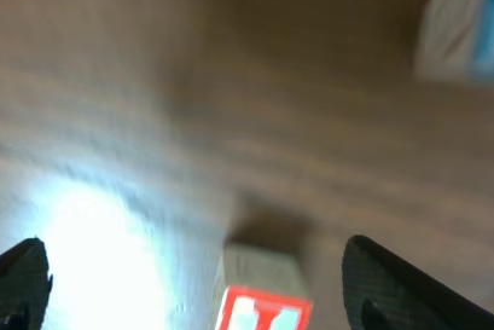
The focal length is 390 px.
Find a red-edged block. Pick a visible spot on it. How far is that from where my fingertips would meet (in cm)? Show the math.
Where the fingertips would meet: at (188, 268), depth ≈ 9.5 cm
Red-edged block: at (263, 317), depth ≈ 13.4 cm
Forward = object depth − fingertip depth = 13.4 − 9.5 = 3.9 cm
Right of the fingertips ≈ 2.6 cm
Down from the fingertips ≈ 3.1 cm
Straight-line distance = √(forward² + right² + down²) = √(3.9² + 2.6² + 3.1²) = 5.6 cm
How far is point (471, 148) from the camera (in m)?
0.151
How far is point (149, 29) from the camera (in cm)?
15.0
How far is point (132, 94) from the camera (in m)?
0.154
